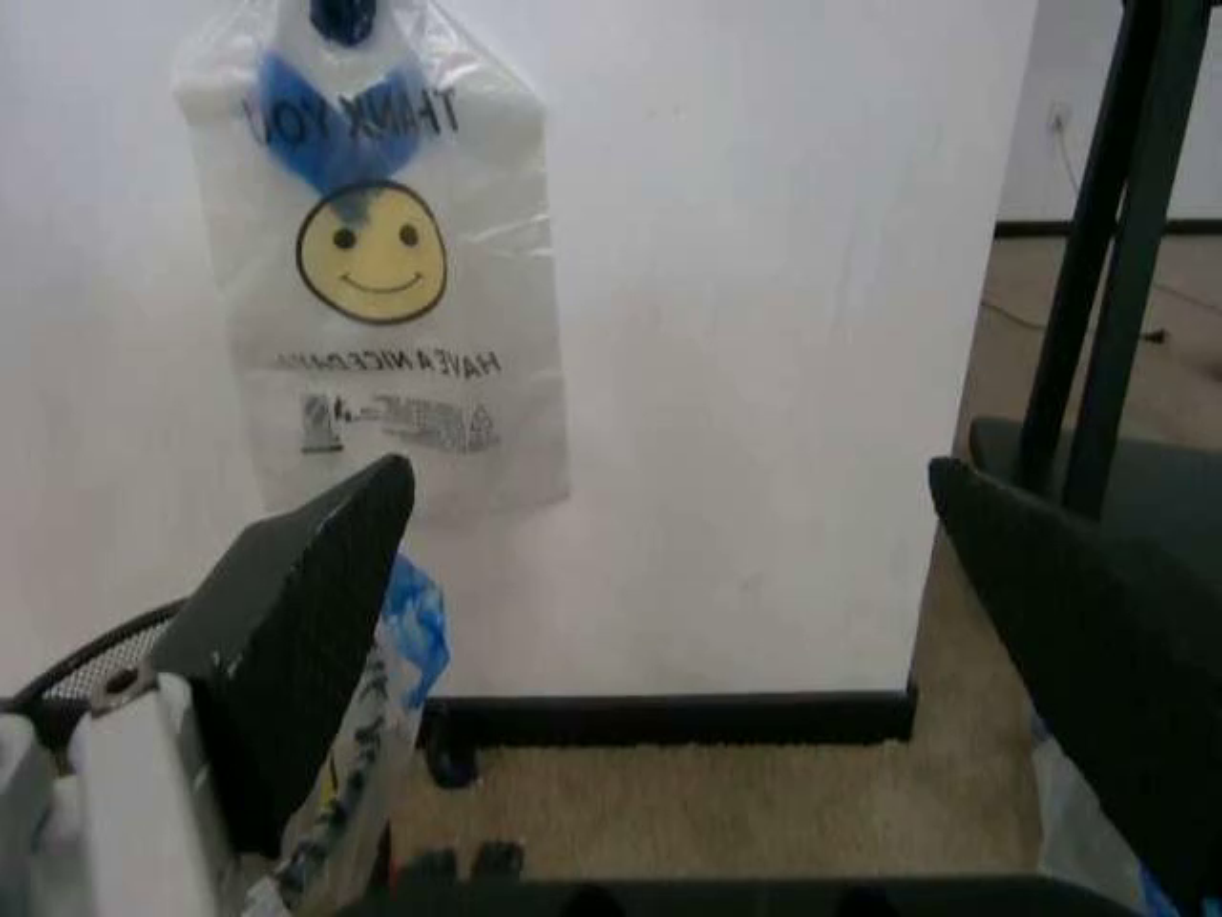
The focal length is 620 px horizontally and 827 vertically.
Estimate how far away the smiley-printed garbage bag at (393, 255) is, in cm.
52.6
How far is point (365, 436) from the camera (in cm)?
56.9
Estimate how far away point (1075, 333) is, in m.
0.94
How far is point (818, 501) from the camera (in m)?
0.59
